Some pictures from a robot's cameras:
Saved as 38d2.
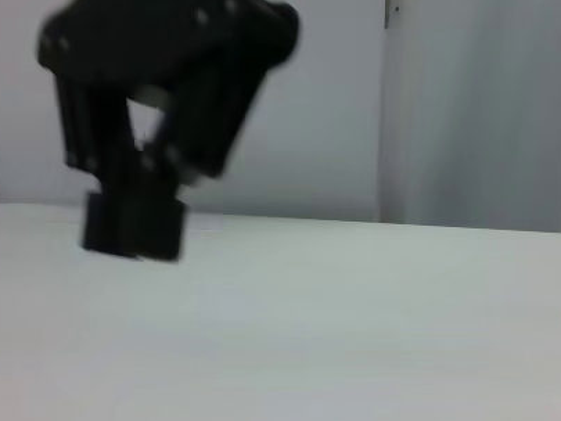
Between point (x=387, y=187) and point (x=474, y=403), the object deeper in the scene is point (x=387, y=187).
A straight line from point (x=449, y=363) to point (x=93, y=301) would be 24.9 cm long.
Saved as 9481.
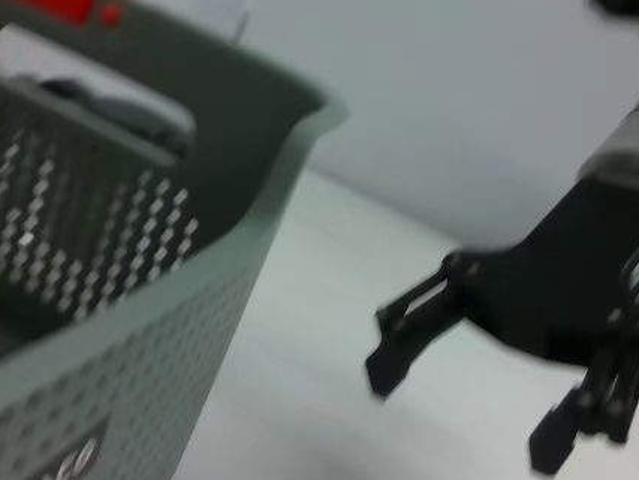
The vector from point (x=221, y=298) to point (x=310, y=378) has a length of 22.5 cm.
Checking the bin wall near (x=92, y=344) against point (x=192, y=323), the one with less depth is the bin wall near (x=92, y=344).
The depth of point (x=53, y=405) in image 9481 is 22.0 cm.
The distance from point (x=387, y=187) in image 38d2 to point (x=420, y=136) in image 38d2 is 5.7 cm.
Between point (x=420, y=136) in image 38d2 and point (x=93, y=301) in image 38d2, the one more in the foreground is point (x=93, y=301) in image 38d2.
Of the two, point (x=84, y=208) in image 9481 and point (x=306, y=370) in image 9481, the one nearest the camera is point (x=84, y=208) in image 9481.
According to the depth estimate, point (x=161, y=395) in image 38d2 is 46.6 cm from the camera.
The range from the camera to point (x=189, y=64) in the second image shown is 38.9 cm.
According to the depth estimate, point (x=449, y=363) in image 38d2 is 51.3 cm from the camera.
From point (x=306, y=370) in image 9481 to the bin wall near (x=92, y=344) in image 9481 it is 34.1 cm.
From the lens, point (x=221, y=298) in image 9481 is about 32.1 cm away.
